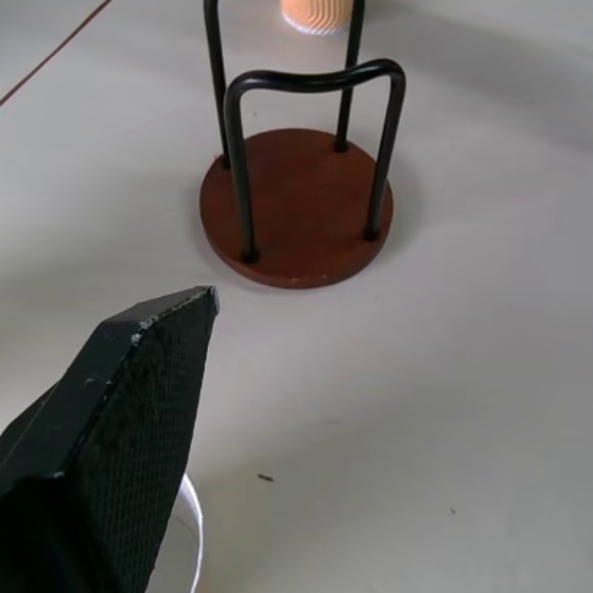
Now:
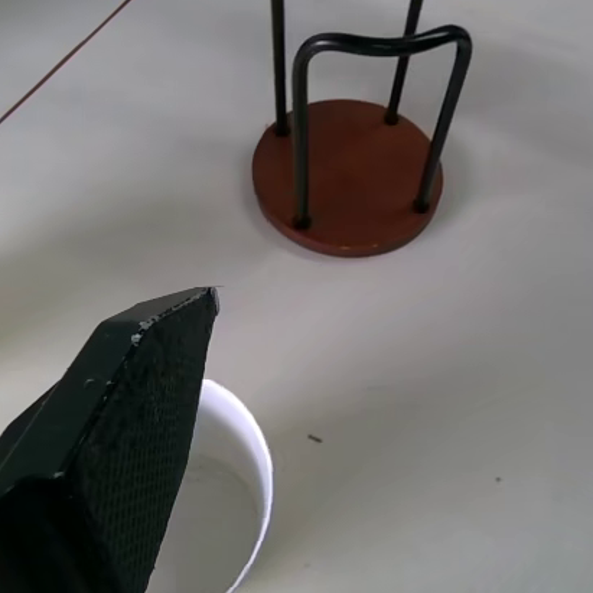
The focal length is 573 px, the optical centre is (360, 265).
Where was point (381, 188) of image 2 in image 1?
[330, 217]
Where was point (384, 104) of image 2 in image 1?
[332, 132]
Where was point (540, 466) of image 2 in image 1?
[495, 494]
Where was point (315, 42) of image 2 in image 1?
[244, 80]
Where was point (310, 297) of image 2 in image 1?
[260, 332]
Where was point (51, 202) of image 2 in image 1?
out of view
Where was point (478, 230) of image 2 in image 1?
[429, 255]
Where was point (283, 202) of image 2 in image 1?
[230, 236]
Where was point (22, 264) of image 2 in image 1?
out of view
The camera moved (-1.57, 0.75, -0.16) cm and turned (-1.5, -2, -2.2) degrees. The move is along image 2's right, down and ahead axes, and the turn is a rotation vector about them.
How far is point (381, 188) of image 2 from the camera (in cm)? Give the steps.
Match in image 1: (330, 217)
Lens distortion: small
Corrected for the turn = (330, 217) rotated by (1.5, 2, 2.2) degrees = (352, 201)
Disparity in x = 352 − 381 = -29 px
Pixels from centre = 352 − 360 = -8 px
Depth = (focal length × move right − pixels from centre × move ahead) / disparity = (573 × (-1.57) − (-8) × (-0.16)) / (-29) = (-899.61 − 1.28) / (-29) = -900.89 / (-29) = 31.1 cm
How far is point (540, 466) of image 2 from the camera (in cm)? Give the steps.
Match in image 1: (495, 494)
Lens distortion: small
Corrected for the turn = (495, 494) rotated by (1.5, 2, 2.2) degrees = (506, 484)
Disparity in x = 506 − 540 = -34 px
Pixels from centre = 506 − 360 = 146 px
Depth = (focal length × move right − pixels from centre × move ahead) / disparity = (573 × (-1.57) − 146 × (-0.16)) / (-34) = (-899.61 − (-23.36)) / (-34) = -876.25 / (-34) = 25.8 cm
